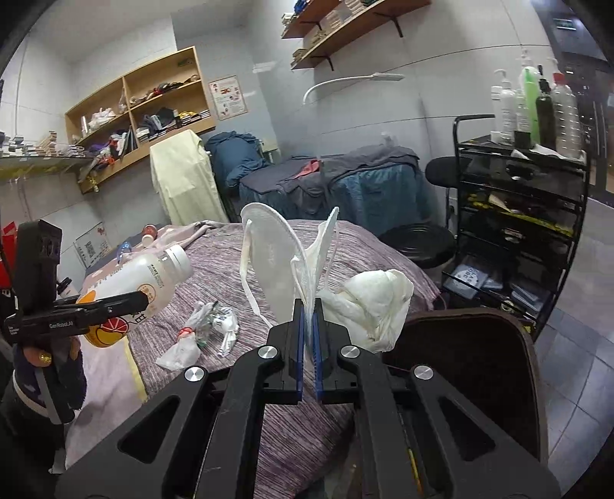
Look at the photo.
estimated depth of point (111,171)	1.47m
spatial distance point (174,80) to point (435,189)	2.37m
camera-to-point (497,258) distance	0.47m
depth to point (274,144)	2.92m
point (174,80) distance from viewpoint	1.55m
